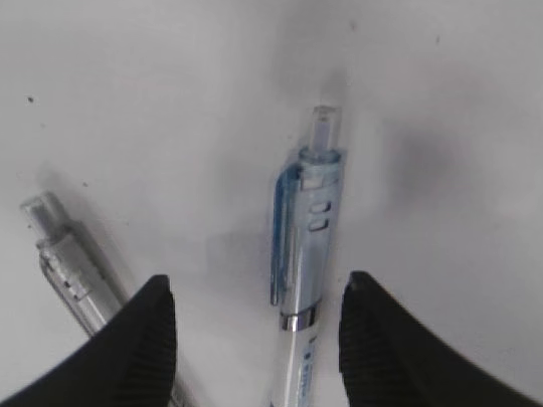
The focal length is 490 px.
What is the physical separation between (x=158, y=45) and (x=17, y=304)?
0.095m

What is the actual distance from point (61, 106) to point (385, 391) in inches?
4.02

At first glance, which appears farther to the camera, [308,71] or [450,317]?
[450,317]

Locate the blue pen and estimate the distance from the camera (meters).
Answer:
[299, 293], 0.138 meters

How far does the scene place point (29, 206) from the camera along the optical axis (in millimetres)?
137

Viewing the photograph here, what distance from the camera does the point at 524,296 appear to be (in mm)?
142

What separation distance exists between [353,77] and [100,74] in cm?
6.3

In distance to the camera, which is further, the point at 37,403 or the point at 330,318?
the point at 330,318

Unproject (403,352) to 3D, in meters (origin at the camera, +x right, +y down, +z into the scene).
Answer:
(0.022, 0.025, 0.084)

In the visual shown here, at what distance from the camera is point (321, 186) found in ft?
0.403

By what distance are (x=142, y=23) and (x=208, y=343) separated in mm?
97

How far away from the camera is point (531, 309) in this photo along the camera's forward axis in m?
0.144

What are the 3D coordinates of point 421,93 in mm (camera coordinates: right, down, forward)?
(36, -27, 120)

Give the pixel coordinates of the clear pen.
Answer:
(86,283)

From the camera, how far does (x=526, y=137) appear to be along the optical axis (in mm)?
122

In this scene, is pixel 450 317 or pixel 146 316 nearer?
pixel 146 316

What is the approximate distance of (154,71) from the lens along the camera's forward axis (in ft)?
0.399

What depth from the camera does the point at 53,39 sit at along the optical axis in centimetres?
12.0

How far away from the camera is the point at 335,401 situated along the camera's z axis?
0.164 meters
